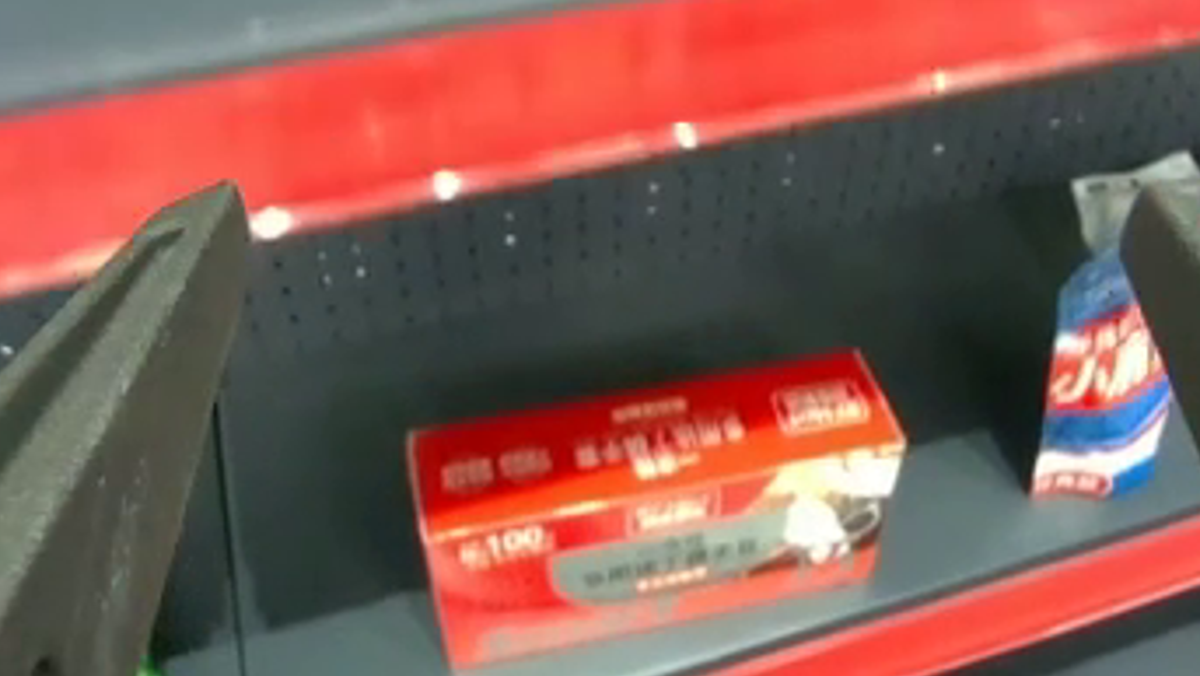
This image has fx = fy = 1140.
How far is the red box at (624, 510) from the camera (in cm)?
56.3
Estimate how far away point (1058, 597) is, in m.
0.662
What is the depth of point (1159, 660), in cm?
100.4
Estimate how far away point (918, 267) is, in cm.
83.3
